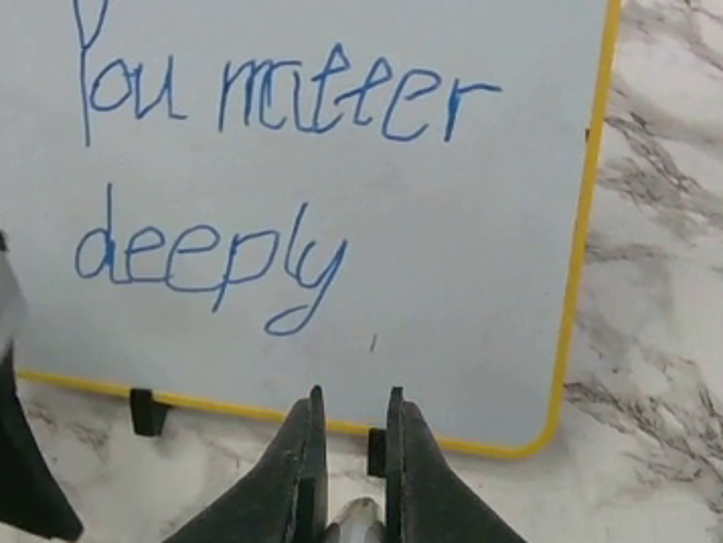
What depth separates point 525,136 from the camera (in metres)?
0.388

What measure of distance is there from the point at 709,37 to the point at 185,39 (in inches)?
14.78

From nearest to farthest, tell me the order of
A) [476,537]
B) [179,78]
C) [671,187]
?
[476,537]
[179,78]
[671,187]

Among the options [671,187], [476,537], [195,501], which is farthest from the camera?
[671,187]

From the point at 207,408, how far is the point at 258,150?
15.5 cm

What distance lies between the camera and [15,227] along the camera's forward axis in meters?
0.469

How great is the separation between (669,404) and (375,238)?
200 mm

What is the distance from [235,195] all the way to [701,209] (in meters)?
0.297

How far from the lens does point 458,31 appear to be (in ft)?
1.259

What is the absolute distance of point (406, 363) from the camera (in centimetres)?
43.3

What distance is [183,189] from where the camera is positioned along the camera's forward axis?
1.439 feet

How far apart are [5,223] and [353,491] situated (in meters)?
0.255

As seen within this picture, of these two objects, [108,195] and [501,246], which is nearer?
[501,246]

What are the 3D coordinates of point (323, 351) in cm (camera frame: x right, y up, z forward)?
(-2.1, -4.5, 44.3)

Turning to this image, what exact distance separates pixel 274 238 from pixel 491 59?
146mm

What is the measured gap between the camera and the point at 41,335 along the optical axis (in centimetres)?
48.3

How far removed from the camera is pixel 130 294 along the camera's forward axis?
46.3 cm

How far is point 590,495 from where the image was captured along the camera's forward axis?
0.439 m

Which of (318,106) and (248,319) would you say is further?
(248,319)

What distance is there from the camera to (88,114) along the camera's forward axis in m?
0.440

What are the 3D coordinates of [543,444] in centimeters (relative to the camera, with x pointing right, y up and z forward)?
(10.0, -9.5, 42.6)

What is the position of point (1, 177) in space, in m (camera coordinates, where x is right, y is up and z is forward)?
(-0.205, 0.053, 0.463)
